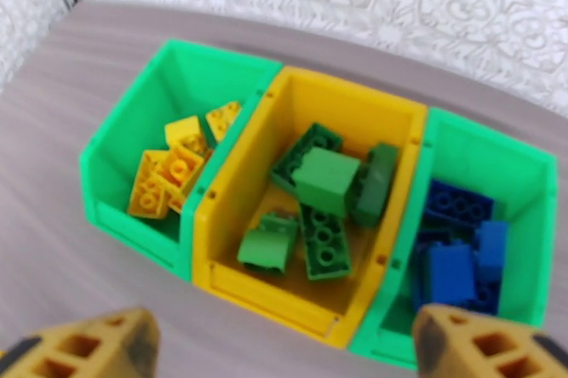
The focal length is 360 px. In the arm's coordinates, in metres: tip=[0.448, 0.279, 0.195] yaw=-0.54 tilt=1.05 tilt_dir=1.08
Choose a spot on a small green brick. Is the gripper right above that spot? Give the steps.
Small green brick: at (324, 176)
Where the gripper would land: (315, 345)
Gap right in the picture: about 0.012 m
Gap up in the picture: about 0.113 m
Picture right, in the arm's axes = (cos(yaw), sin(yaw)) = (cos(-0.54), sin(-0.54)) = (0.858, -0.514)
Picture up, in the arm's axes = (-sin(yaw), cos(yaw)) = (0.514, 0.858)
Move = gap right * picture right + gap up * picture up = 0.012 * (0.858, -0.514) + 0.113 * (0.514, 0.858) = (0.068, 0.091) m
New position = tip + move = (0.448, 0.279) + (0.068, 0.091) = (0.516, 0.370) m
Distance to move = sqrt(0.068^2 + 0.091^2) = 0.114 m
Lined up (within 0.02 m)? 0.114 >= 0.02, so no
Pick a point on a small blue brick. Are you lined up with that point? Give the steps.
Small blue brick: at (492, 232)
Where the gripper would land: (315, 345)
Gap right in the picture: about 0.127 m
Gap up in the picture: about 0.059 m
Picture right, in the arm's axes = (cos(yaw), sin(yaw)) = (cos(-0.54), sin(-0.54)) = (0.858, -0.514)
Picture up, in the arm's axes = (-sin(yaw), cos(yaw)) = (0.514, 0.858)
Move = gap right * picture right + gap up * picture up = 0.127 * (0.858, -0.514) + 0.059 * (0.514, 0.858) = (0.139, -0.015) m
New position = tip + move = (0.448, 0.279) + (0.139, -0.015) = (0.587, 0.264) m
Distance to move = sqrt(0.139^2 + (-0.015)^2) = 0.140 m
Lined up (within 0.02 m)? 0.140 >= 0.02, so no
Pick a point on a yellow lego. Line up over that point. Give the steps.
Yellow lego: at (149, 196)
Where the gripper would land: (315, 345)
Gap right in the picture: about -0.139 m
Gap up in the picture: about 0.121 m
Picture right, in the arm's axes = (cos(yaw), sin(yaw)) = (cos(-0.54), sin(-0.54)) = (0.858, -0.514)
Picture up, in the arm's axes = (-sin(yaw), cos(yaw)) = (0.514, 0.858)
Move = gap right * picture right + gap up * picture up = -0.139 * (0.858, -0.514) + 0.121 * (0.514, 0.858) = (-0.057, 0.175) m
New position = tip + move = (0.448, 0.279) + (-0.057, 0.175) = (0.391, 0.454) m
Distance to move = sqrt((-0.057)^2 + 0.175^2) = 0.184 m
Lined up to begin with (within 0.02 m)? 0.184 >= 0.02, so no
